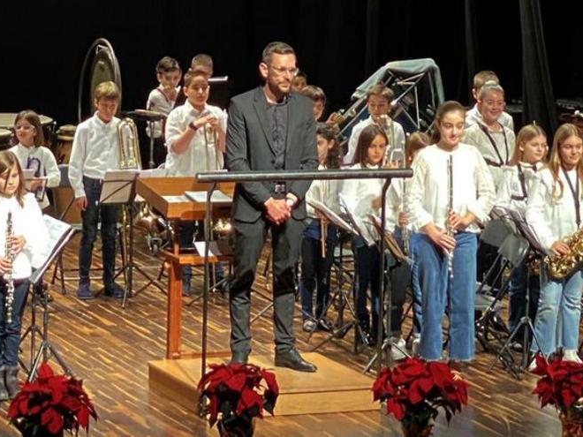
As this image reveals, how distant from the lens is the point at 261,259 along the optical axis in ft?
70.4

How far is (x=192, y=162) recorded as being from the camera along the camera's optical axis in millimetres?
18314

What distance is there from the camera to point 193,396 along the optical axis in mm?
13428

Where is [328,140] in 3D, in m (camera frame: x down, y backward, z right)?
(-0.54, -16.89, 0.25)

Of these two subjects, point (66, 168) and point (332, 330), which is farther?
point (66, 168)

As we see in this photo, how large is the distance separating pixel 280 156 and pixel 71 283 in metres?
6.54

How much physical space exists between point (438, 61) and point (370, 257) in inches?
411

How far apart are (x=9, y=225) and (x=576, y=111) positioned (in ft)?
24.8

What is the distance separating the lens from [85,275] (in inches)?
739

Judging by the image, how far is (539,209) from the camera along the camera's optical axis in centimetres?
1497

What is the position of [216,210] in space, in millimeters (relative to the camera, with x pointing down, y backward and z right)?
(-45, -14008, -427)

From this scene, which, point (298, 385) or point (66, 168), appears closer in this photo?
point (298, 385)

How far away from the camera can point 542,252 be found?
1495cm

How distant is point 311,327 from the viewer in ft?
55.7

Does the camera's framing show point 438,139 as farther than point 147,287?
No

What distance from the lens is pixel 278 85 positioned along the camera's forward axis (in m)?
13.3

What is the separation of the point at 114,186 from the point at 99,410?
4.13 metres

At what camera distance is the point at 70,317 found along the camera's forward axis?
17.7 m

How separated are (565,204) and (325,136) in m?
2.44

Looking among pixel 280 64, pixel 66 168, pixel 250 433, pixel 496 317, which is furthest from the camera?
pixel 66 168

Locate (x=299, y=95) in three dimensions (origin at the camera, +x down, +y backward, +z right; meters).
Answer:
(-0.68, -13.65, 0.04)

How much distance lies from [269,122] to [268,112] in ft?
0.18

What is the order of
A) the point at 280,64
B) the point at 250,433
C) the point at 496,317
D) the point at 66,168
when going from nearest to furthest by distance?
the point at 250,433 < the point at 280,64 < the point at 496,317 < the point at 66,168
